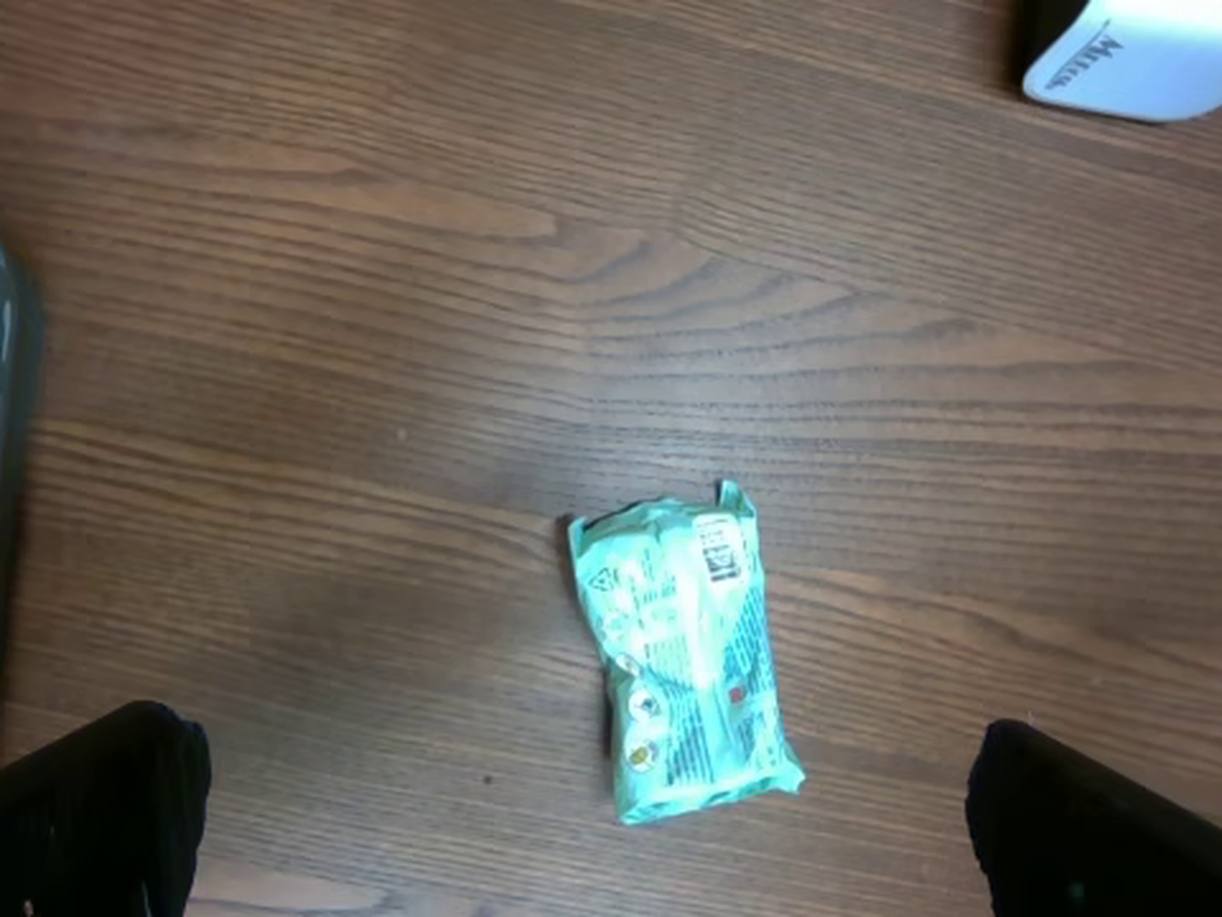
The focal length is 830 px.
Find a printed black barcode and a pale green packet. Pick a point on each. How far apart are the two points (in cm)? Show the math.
Printed black barcode: at (714, 533), depth ≈ 32.5 cm
Pale green packet: at (668, 559), depth ≈ 32.1 cm
Difference across the image ≈ 2.1 cm
Depth difference = 32.5 − 32.1 = 0.4 cm
Total distance = √(difference across the image² + depth difference²) = √(2.1² + 0.4²) = 2.1 cm
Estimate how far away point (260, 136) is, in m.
0.327
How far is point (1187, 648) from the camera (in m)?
0.371
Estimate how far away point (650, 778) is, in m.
0.312
